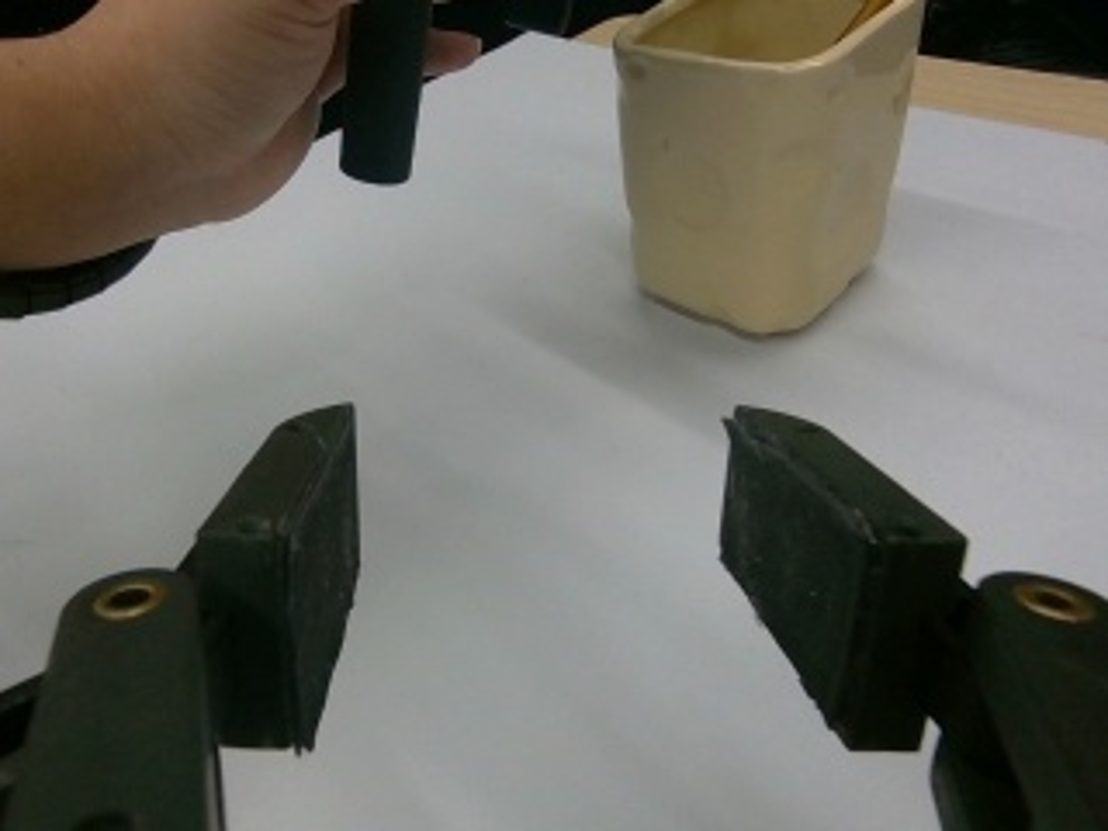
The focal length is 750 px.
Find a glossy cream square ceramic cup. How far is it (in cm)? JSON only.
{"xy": [763, 105], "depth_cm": 22.6}
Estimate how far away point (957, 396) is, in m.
0.26
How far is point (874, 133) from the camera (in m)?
0.25
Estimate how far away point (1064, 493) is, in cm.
22.2
